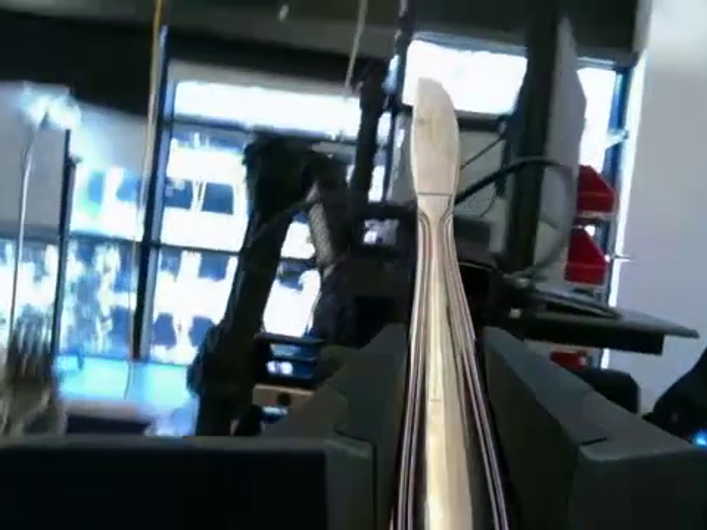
### Find the distance between the spot at pixel x=687, y=161 and the camera. (Unit: m) Leave out the unit.
2.42

### What is the depth value of the spot at pixel x=69, y=259? (Unit: m) Leave out the unit.
3.04

### I need the depth offset of the spot at pixel x=198, y=249 relative to the spot at pixel x=651, y=301, please. (Unit: m) Leave out the unit.
0.67

### Can you tell me which is farther away, the spot at pixel x=99, y=71 or the spot at pixel x=672, y=25?
spot at pixel x=99, y=71

